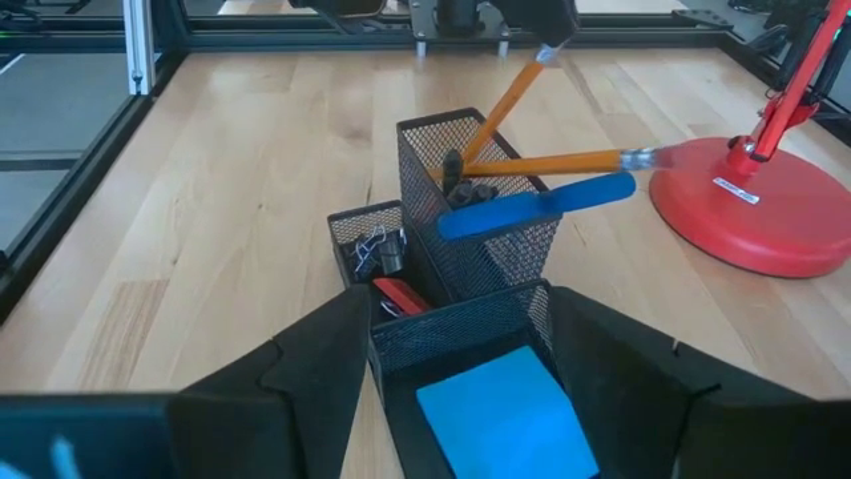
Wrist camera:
Prompt: Given the gripper's current pointing direction, how far ahead of the fingertips is the organizer at pixel (488, 264)?
Response: 114 mm

Prompt: How should I move, left or right, to get my gripper in line with the organizer at pixel (488, 264)?
Response: Right

